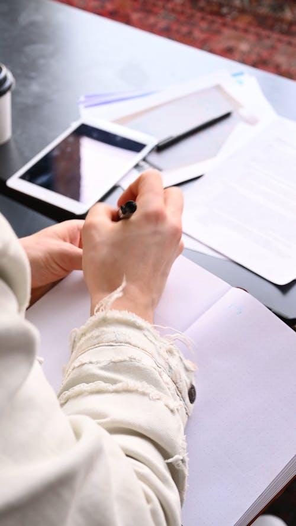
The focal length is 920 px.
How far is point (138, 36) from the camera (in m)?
1.339
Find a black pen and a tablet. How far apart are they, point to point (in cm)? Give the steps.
Black pen: pixel (189, 132), depth ~ 118.0 cm
Tablet: pixel (82, 165), depth ~ 112.9 cm
Offset across the image ~ 14.2 cm
Depth offset = 118.0 - 112.9 = 5.1 cm
Straight-line distance = sqrt(offset across the image**2 + depth offset**2) = sqrt(14.2**2 + 5.1**2) = 15.1 cm
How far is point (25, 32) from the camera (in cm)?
133.3
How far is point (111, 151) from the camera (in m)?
1.153
